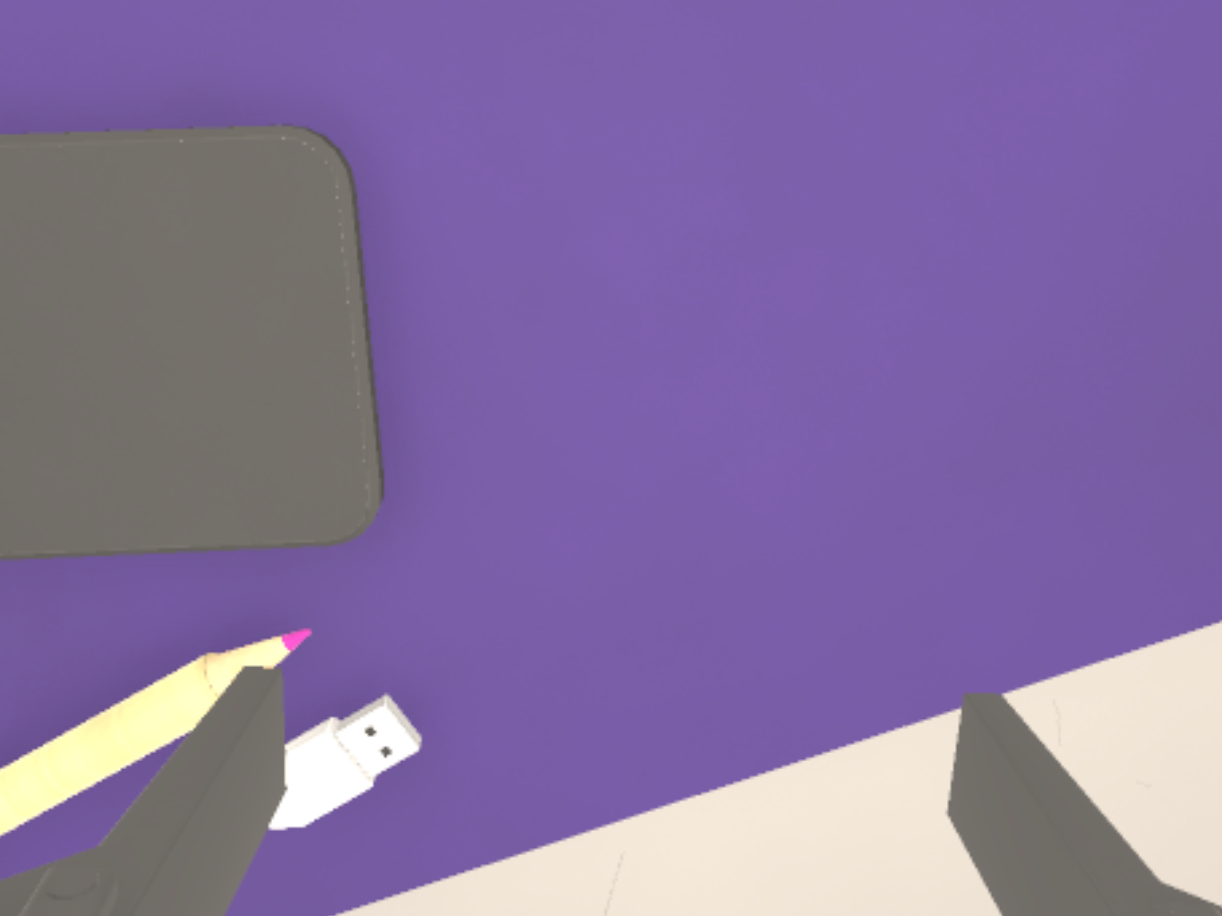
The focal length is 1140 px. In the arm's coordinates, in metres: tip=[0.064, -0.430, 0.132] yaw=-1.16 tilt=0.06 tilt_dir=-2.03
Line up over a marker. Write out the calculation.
Marker: at (52, 772)
Where the gripper would land: (605, 585)
Gap right in the image ≈ -0.103 m
Gap up in the image ≈ -0.037 m
Image right, in the arm's axes = (cos(yaw), sin(yaw)) = (cos(-1.16), sin(-1.16)) = (0.399, -0.917)
Image up, in the arm's axes = (-sin(yaw), cos(yaw)) = (0.917, 0.399)
Move = gap right × image right + gap up × image up = -0.103 × (0.399, -0.917) + (-0.037) × (0.917, 0.399) = (-0.075, 0.080) m
Goal = tip + move = (0.064, -0.430) + (-0.075, 0.080) = (-0.011, -0.350) m
Distance to move = √((-0.075)² + 0.080²) = 0.110 m
Lined up already (within 0.02 m)? 0.110 ≥ 0.02, so no
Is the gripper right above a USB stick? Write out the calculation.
USB stick: at (342, 761)
Where the gripper would land: (605, 585)
Gap right in the image ≈ -0.051 m
Gap up in the image ≈ -0.036 m
Image right, in the arm's axes = (cos(yaw), sin(yaw)) = (cos(-1.16), sin(-1.16)) = (0.399, -0.917)
Image up, in the arm's axes = (-sin(yaw), cos(yaw)) = (0.917, 0.399)
Move = gap right × image right + gap up × image up = -0.051 × (0.399, -0.917) + (-0.036) × (0.917, 0.399) = (-0.053, 0.032) m
Goal = tip + move = (0.064, -0.430) + (-0.053, 0.032) = (0.011, -0.398) m
Distance to move = √((-0.053)² + 0.032²) = 0.062 m
Lined up (within 0.02 m)? 0.062 ≥ 0.02, so no
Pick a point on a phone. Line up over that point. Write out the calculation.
Phone: at (55, 347)
Where the gripper would land: (605, 585)
Gap right in the image ≈ -0.096 m
Gap up in the image ≈ 0.044 m
Image right, in the arm's axes = (cos(yaw), sin(yaw)) = (cos(-1.16), sin(-1.16)) = (0.399, -0.917)
Image up, in the arm's axes = (-sin(yaw), cos(yaw)) = (0.917, 0.399)
Move = gap right × image right + gap up × image up = -0.096 × (0.399, -0.917) + 0.044 × (0.917, 0.399) = (0.002, 0.106) m
Goal = tip + move = (0.064, -0.430) + (0.002, 0.106) = (0.066, -0.324) m
Distance to move = √(0.002² + 0.106²) = 0.106 m
Lined up already (within 0.02 m)? 0.106 ≥ 0.02, so no
